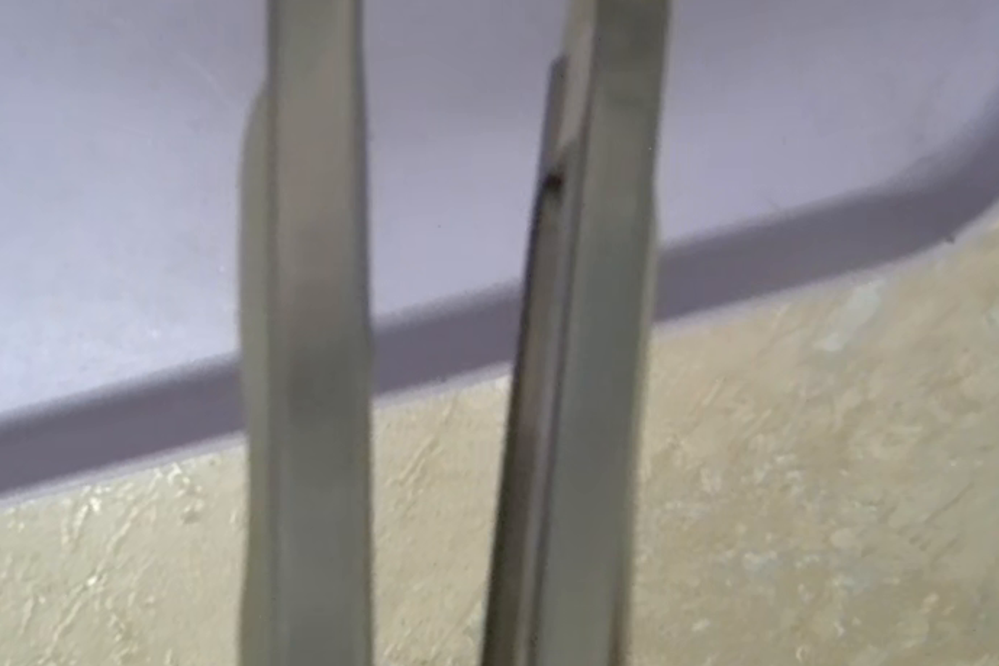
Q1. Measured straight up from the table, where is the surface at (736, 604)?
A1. 0.0 centimetres

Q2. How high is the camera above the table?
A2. 15.7 centimetres

